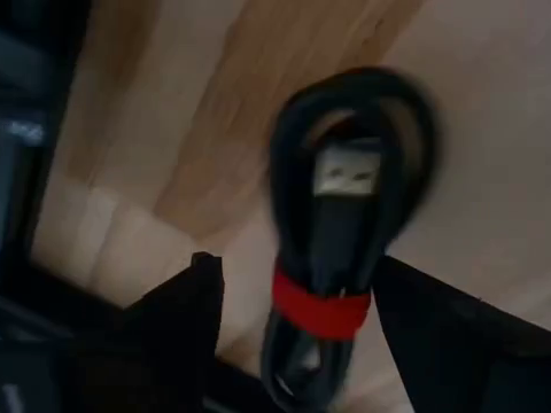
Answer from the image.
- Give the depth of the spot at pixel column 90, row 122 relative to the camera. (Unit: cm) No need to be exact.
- 11 centimetres
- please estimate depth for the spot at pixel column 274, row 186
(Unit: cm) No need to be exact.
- 10 centimetres
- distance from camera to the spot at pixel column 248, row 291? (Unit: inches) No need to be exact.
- 5 inches
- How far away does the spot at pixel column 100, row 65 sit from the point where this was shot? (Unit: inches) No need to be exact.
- 4 inches
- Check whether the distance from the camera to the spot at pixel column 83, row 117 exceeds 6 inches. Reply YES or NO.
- NO
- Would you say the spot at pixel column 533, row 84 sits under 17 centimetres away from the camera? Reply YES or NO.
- YES
